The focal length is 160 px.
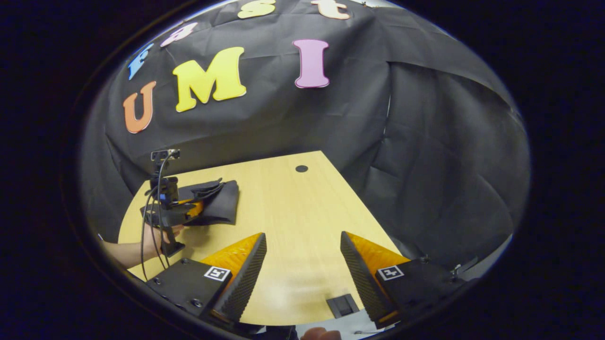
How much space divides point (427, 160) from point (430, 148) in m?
0.069

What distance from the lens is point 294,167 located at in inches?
26.26

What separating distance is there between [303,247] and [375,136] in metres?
0.709

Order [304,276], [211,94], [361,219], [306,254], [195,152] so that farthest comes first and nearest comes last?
[195,152]
[211,94]
[361,219]
[306,254]
[304,276]

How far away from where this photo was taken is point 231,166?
27.43 inches

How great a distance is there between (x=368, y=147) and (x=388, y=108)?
27.5 cm

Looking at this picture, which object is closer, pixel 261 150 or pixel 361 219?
pixel 361 219

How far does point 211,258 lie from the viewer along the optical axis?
8.2 cm

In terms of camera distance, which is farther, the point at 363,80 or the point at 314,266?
the point at 363,80

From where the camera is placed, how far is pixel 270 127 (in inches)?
25.19

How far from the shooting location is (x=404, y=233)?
2.599ft

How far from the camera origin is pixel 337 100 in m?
0.610

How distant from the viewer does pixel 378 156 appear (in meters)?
0.818

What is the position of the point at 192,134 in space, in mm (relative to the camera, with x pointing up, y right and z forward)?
(214, -537, 566)

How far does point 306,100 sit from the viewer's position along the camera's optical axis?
0.591m

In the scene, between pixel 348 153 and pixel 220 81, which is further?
pixel 348 153

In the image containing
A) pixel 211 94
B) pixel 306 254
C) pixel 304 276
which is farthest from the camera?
pixel 211 94

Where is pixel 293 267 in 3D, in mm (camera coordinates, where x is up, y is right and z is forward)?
(-253, -24, 293)

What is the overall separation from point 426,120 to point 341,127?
43.1cm

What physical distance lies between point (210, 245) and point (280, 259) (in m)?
0.213

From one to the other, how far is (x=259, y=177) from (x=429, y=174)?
807 mm

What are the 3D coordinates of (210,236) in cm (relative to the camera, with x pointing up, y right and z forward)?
(-21.6, -28.1, 35.8)

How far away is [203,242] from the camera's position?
335 millimetres
